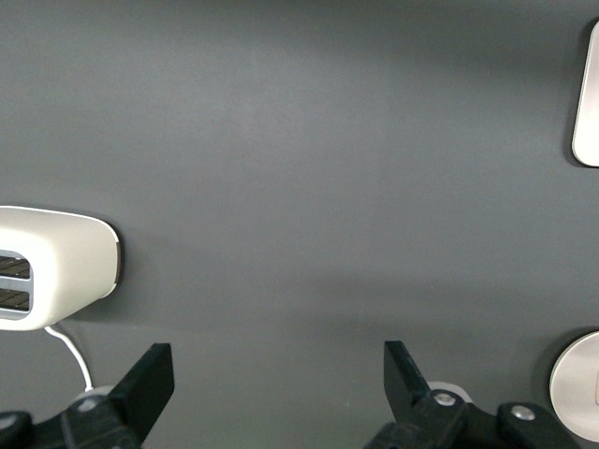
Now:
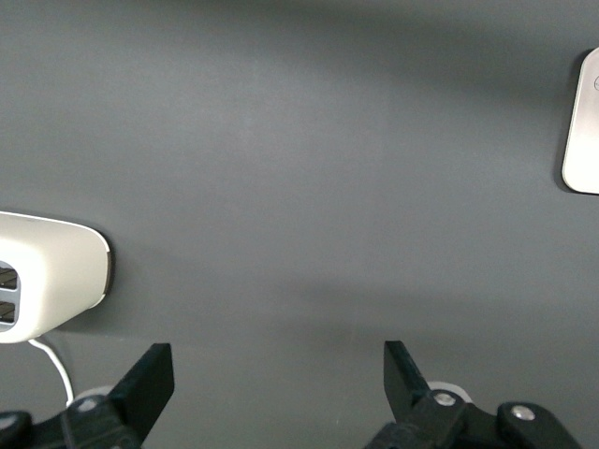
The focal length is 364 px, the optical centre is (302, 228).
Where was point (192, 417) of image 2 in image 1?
[205, 402]
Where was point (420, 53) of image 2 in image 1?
[421, 30]
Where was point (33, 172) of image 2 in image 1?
[42, 167]
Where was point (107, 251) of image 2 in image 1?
[116, 241]
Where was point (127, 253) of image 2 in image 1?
[136, 243]
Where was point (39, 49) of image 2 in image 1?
[42, 45]
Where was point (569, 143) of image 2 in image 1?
[579, 116]
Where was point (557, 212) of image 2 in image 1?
[567, 188]
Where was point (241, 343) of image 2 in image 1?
[251, 329]
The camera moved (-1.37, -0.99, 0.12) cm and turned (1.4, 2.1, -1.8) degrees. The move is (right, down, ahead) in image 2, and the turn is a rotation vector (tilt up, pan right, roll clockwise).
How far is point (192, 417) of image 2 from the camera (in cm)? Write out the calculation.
Same point in image 1: (205, 402)
Lens distortion: small
With the camera's turn undone = (205, 402) rotated by (-1.4, -2.1, 1.8) degrees = (184, 412)
Parallax in x = 184 - 192 = -8 px, too small to triangulate
Depth by eye ≈ 61.9 cm
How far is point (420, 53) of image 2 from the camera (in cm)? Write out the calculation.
Same point in image 1: (421, 30)
Lens distortion: small
With the camera's turn undone = (421, 30) rotated by (-1.4, -2.1, 1.8) degrees = (411, 47)
Parallax in x = 411 - 420 = -9 px, too small to triangulate
Depth by eye ≈ 55.2 cm
